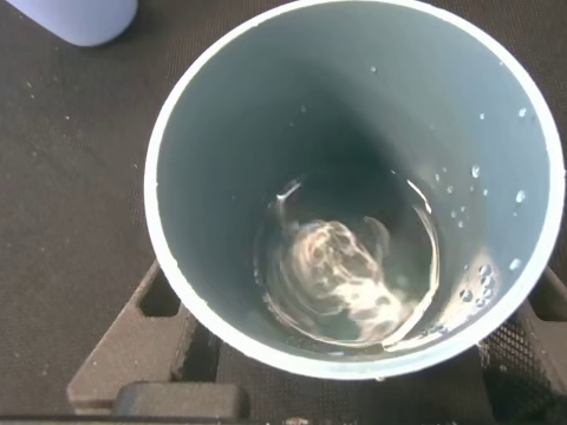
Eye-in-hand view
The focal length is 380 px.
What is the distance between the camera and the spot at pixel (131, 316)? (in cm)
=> Roughly 9.2cm.
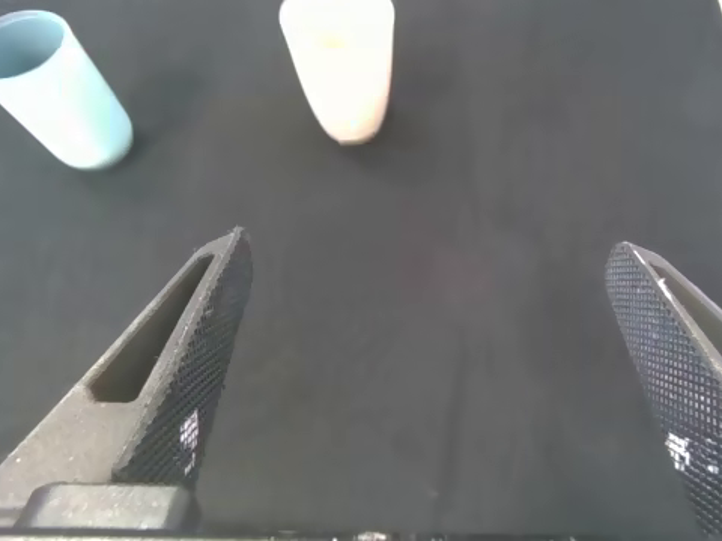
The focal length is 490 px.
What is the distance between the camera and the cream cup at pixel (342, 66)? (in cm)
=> Roughly 33.5cm.
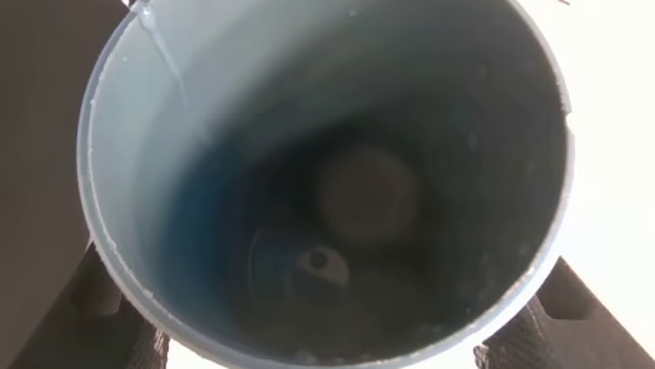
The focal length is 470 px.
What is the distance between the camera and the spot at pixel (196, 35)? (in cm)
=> Roughly 9.0cm.
